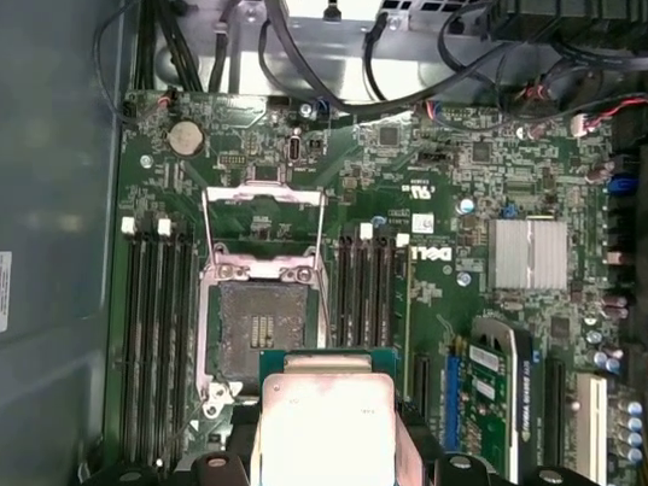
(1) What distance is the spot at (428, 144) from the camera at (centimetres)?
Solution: The camera is separated from the spot at (428, 144) by 29.8 centimetres.
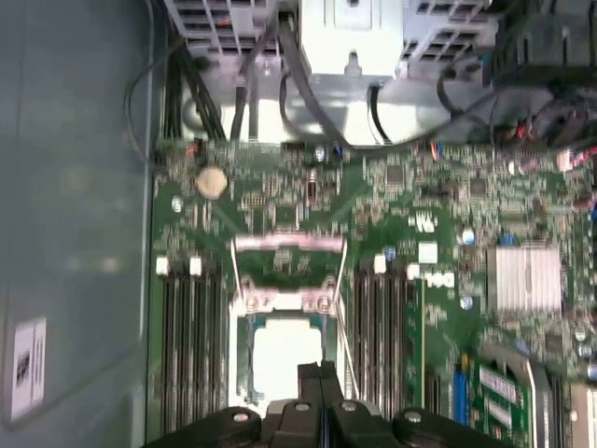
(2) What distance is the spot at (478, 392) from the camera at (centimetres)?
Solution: The camera is separated from the spot at (478, 392) by 21.9 centimetres.
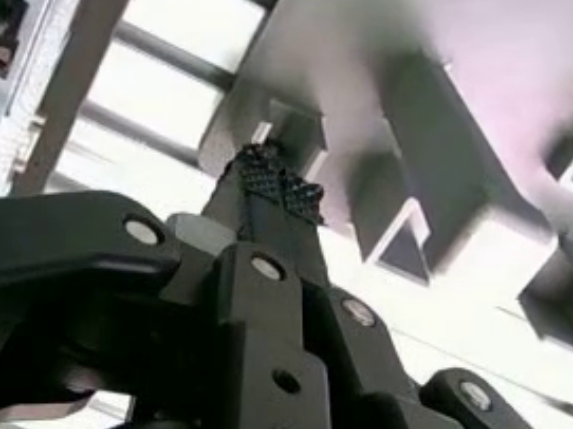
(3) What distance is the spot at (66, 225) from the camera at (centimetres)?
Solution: The camera is separated from the spot at (66, 225) by 10.5 centimetres.
